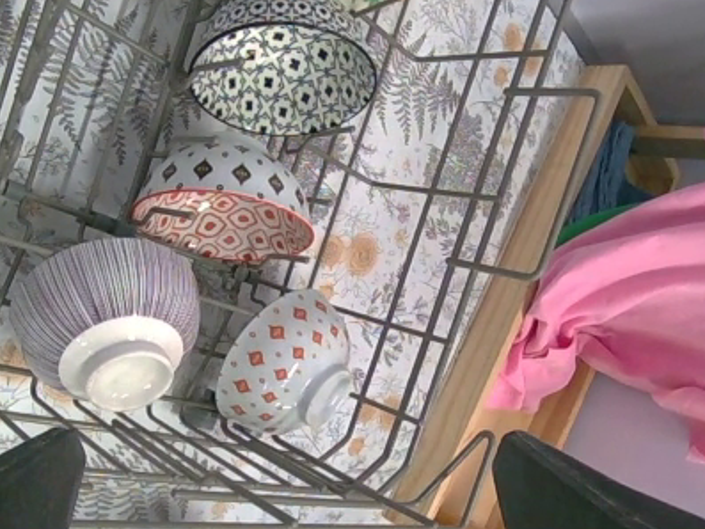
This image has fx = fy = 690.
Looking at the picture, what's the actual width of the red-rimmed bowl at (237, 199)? Approximately 99 mm
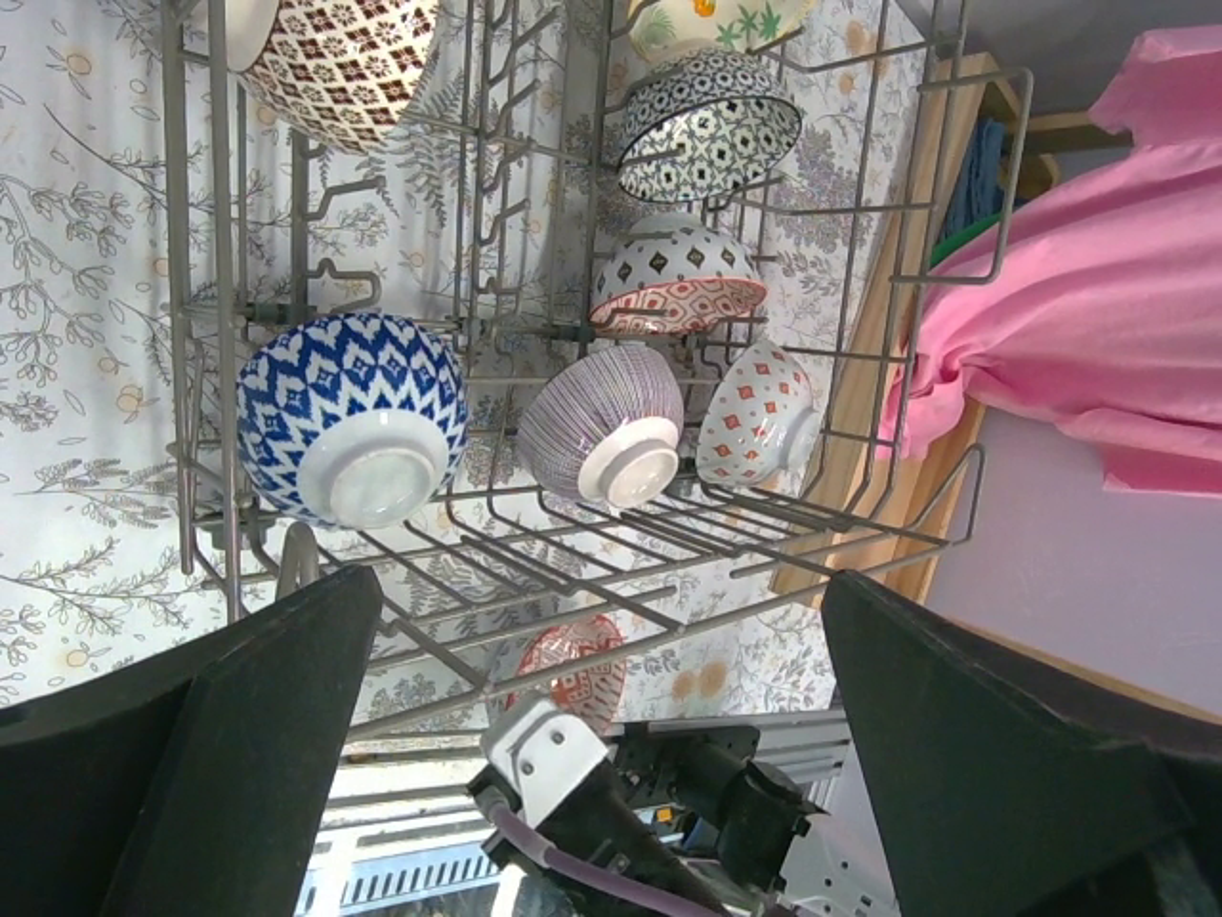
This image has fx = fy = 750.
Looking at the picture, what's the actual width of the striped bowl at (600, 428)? Approximately 96 mm
